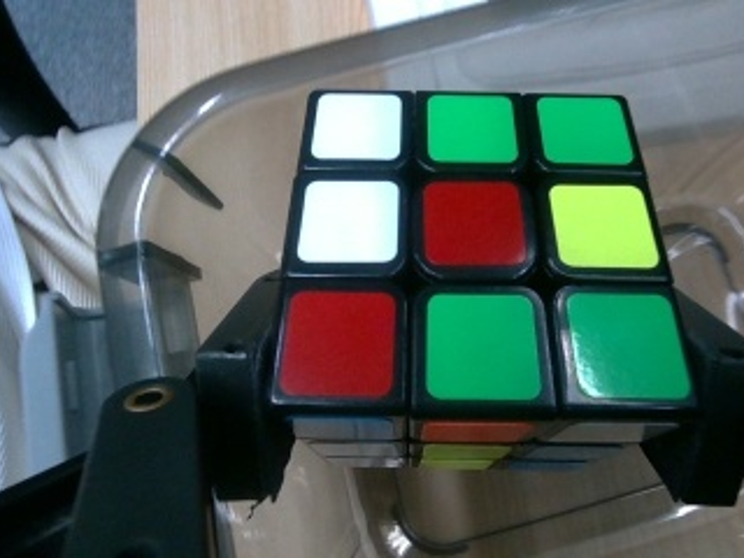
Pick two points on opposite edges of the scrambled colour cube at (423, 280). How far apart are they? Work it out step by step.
Actual size ≈ 5.9 cm
Edge pixels: (284, 280), (670, 280)
Apparent size = 670 − 284 = 386 px
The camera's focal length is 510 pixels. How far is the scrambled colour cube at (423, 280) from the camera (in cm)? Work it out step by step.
Distance from the camera = focal length × actual size ÷ apparent size = 510 × 5.9 ÷ 386 = 7.8 cm
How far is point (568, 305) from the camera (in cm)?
7.5
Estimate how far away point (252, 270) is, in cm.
22.1
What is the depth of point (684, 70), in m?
0.251
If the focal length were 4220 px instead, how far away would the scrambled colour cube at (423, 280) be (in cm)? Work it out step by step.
Distance from the camera = focal length × actual size ÷ apparent size = 4220 × 5.9 ÷ 386 = 64.5 cm
